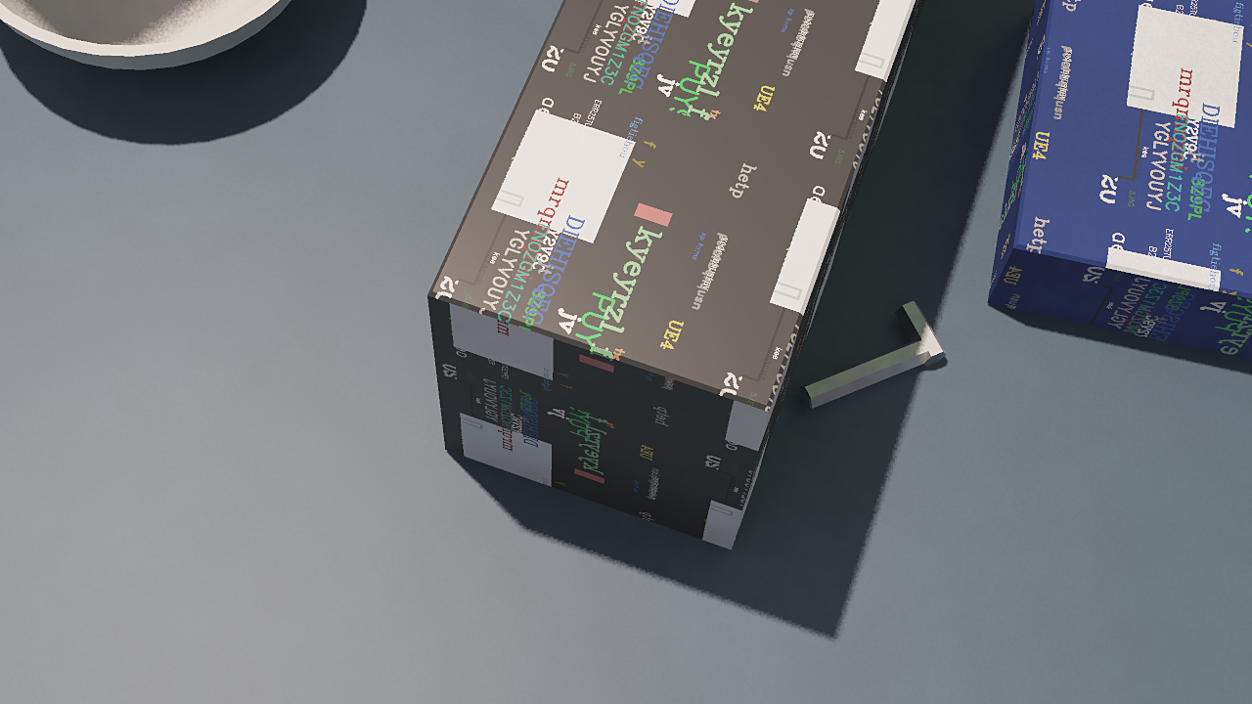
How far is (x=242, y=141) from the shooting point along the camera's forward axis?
1.513 ft

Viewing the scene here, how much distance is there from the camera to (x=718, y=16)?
38.9 cm

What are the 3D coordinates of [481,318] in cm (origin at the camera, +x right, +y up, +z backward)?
(-2.8, 0.6, -35.9)

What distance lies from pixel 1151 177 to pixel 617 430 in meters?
0.14

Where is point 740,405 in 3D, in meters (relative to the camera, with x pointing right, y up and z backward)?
(0.022, -0.010, -0.352)

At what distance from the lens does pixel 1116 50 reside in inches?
17.67

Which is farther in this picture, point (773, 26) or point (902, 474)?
point (902, 474)

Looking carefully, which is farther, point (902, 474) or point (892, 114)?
point (892, 114)

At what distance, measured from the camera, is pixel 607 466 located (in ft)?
1.32

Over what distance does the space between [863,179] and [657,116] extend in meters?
0.10

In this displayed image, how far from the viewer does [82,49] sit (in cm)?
43.5

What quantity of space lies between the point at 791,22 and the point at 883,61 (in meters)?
0.02

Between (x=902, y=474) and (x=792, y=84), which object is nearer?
(x=792, y=84)

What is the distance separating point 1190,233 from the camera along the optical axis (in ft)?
1.40

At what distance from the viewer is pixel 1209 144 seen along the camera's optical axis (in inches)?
17.25

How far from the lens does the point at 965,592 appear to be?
1.371ft

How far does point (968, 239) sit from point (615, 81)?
11.9 centimetres

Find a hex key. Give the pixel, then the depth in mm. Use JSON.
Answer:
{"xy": [882, 363], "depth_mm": 436}
